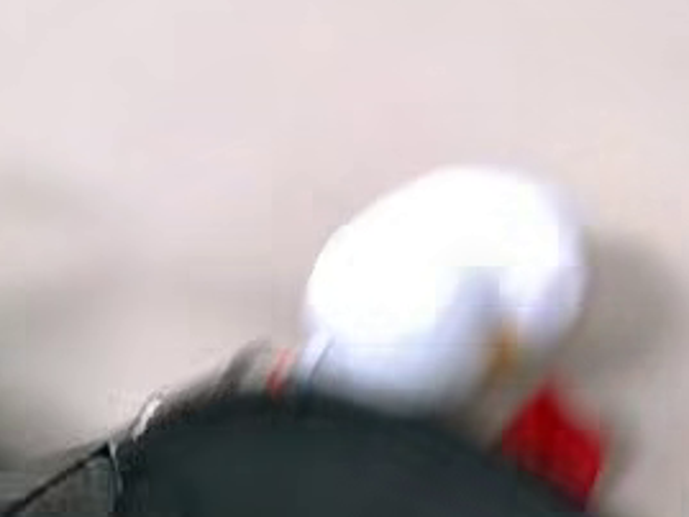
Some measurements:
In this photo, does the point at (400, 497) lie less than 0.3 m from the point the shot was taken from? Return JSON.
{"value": true}

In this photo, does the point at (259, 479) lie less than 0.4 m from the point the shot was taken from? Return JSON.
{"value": true}

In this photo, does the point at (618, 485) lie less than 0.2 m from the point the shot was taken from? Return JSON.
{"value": false}

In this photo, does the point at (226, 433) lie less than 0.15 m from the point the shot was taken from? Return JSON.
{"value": false}

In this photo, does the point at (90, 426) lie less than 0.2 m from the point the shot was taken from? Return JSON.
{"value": false}

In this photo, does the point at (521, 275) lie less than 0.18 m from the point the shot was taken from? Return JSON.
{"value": false}

